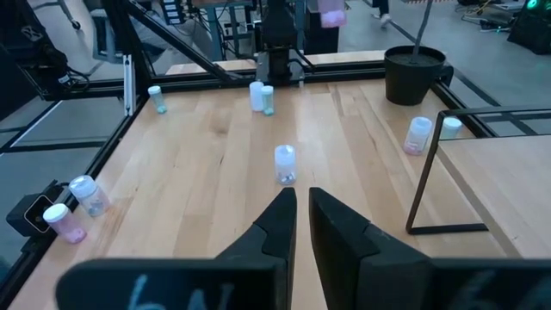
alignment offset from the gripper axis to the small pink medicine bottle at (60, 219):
Left by 30.0cm, then down by 15.8cm.
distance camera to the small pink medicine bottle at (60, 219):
36.9cm.
